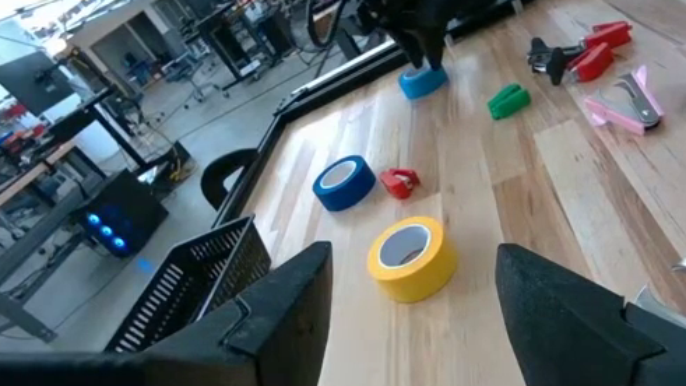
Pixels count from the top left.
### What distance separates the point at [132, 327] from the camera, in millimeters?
The range from the camera to the point at [132, 327] is 403 mm.

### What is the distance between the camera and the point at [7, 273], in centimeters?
The point at [7, 273] appears at a camera distance of 305.4 cm.

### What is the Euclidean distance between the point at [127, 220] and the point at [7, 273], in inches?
The point at [127, 220] and the point at [7, 273] sit about 30.3 in from each other.

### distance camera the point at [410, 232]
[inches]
The point at [410, 232] is at a depth of 12.9 in.

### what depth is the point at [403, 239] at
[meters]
From the lens, the point at [403, 239] is about 0.327 m away.

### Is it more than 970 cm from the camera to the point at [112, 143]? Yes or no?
No

